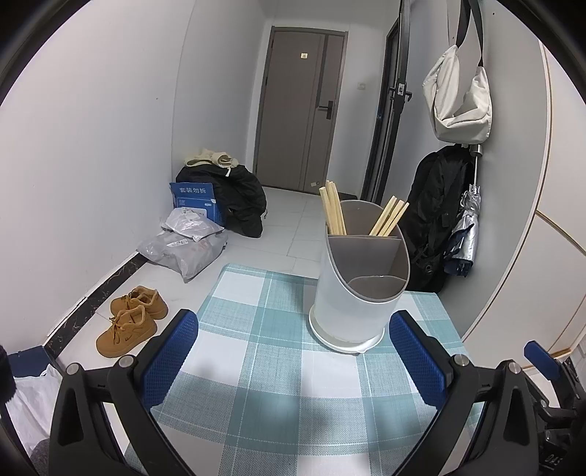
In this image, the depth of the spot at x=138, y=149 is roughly 2.7 feet.
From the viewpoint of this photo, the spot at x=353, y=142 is 7.1 feet away.
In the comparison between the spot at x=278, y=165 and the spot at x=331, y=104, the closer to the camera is the spot at x=331, y=104.
